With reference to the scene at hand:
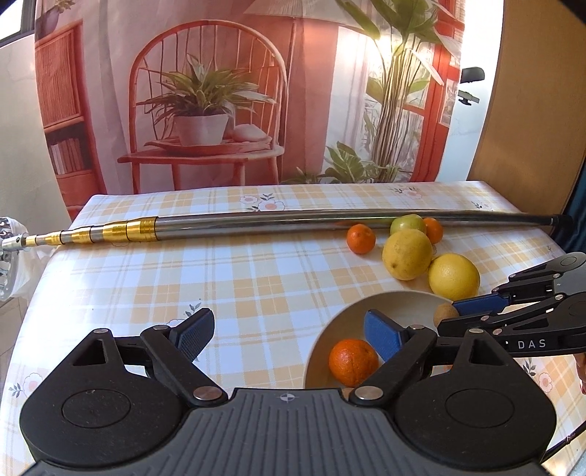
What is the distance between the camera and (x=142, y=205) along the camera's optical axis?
38.6 cm

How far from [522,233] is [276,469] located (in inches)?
23.28

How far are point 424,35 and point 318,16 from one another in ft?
0.96

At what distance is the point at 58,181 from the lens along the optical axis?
62.1 centimetres

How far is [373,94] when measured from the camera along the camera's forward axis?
2.002ft

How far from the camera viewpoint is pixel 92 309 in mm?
227

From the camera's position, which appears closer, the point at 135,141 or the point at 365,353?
the point at 365,353

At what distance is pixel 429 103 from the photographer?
622 millimetres

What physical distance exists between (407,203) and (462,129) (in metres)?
0.91

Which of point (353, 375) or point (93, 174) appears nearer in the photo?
point (353, 375)

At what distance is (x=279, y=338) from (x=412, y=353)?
0.17m

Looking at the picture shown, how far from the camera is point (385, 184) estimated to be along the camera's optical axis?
0.50 meters

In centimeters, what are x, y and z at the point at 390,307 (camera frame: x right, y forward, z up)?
(9.5, 23.8, -5.5)

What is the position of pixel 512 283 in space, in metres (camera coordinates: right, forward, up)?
(0.200, 0.181, -0.031)

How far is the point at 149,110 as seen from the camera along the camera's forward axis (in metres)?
0.57

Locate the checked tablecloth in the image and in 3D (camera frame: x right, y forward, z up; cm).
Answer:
(238,274), at (-5.2, 28.5, -2.8)

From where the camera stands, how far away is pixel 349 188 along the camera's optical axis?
18.31 inches

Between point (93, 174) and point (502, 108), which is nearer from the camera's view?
point (502, 108)
